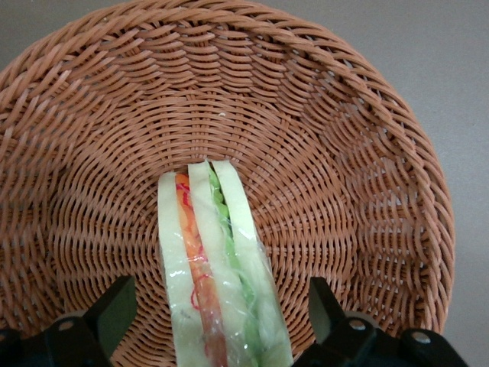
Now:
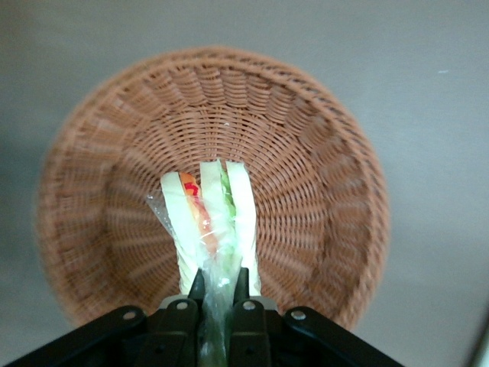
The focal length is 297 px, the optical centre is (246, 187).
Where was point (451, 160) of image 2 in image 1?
out of view
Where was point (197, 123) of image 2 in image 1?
[181, 112]
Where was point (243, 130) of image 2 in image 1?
[244, 123]
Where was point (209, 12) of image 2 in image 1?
out of view
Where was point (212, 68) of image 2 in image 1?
[204, 26]
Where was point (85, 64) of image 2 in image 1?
[29, 27]
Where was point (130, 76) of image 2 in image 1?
[80, 31]
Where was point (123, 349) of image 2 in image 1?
on the gripper
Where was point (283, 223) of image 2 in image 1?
[297, 254]
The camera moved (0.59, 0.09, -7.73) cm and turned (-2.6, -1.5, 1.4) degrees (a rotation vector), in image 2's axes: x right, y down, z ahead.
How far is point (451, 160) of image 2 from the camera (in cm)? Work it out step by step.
Match in image 1: out of view, so can't triangulate
Depth ≈ 29.2 cm
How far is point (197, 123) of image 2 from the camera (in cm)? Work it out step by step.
Match in image 1: (181, 112)
Lens distortion: small
Without the rotation = (181, 112) rotated by (2.6, 1.5, -1.4) degrees = (186, 99)
Shift in y = 99 − 123 = -24 px
Pixels from centre = 99 − 187 = -88 px
Depth = (focal length × move down − pixels from centre × move ahead) ÷ shift = (297 × 0.09 − (-88) × (-7.73)) ÷ (-24) = (26.73 − 680.24) ÷ (-24) = -653.51 ÷ (-24) = 27.2 cm
